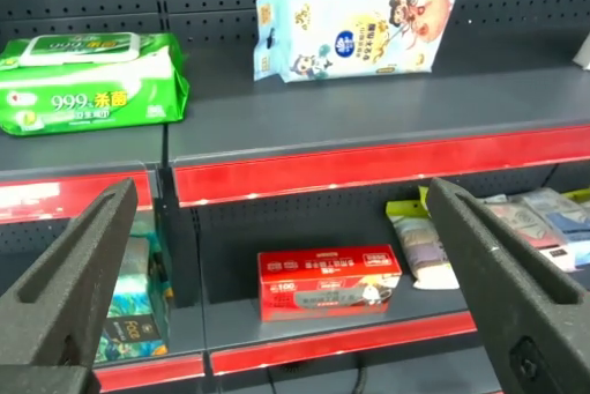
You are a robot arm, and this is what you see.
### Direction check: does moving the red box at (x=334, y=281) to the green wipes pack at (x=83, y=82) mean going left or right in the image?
left

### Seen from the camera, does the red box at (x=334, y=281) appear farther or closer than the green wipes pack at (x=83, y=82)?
farther

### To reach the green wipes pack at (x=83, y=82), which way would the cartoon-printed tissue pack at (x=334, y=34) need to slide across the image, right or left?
left

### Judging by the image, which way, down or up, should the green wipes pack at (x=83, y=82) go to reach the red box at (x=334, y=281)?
down

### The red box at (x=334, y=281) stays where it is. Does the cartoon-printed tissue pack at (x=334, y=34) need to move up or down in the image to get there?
down

